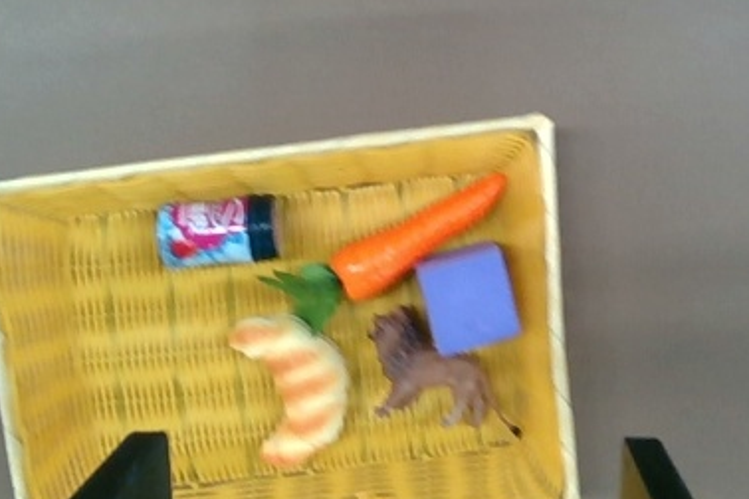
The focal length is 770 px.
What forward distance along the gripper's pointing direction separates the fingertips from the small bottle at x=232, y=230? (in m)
0.360 m.

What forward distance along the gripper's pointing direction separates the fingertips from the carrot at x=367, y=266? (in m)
0.378 m.

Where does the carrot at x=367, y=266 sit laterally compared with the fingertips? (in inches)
Left: 1.9 in.

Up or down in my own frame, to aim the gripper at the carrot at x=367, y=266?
Down.

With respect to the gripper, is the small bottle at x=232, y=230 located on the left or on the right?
Left.

